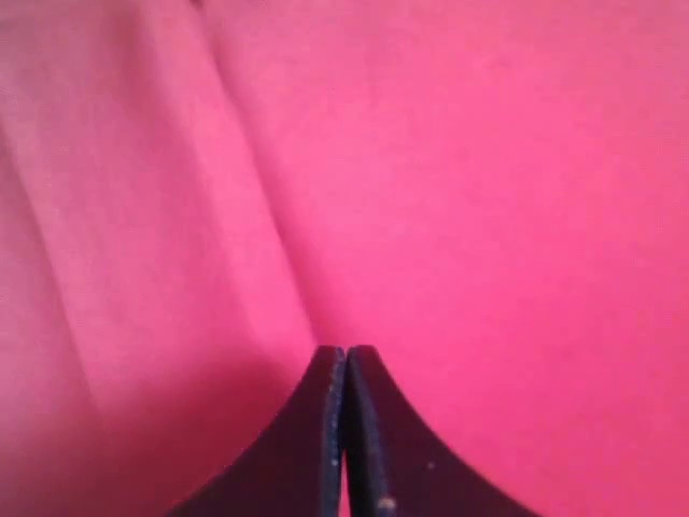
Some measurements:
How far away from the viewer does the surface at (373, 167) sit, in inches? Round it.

Around 6in.

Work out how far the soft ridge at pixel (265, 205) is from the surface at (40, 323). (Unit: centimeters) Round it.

The distance is about 7cm.

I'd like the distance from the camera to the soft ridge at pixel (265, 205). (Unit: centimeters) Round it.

The camera is 14cm from the soft ridge at pixel (265, 205).

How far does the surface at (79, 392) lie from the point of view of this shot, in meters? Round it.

I'd estimate 0.14m.

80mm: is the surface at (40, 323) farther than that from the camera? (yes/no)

yes

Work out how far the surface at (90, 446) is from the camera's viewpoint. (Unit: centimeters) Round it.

That's 14cm.

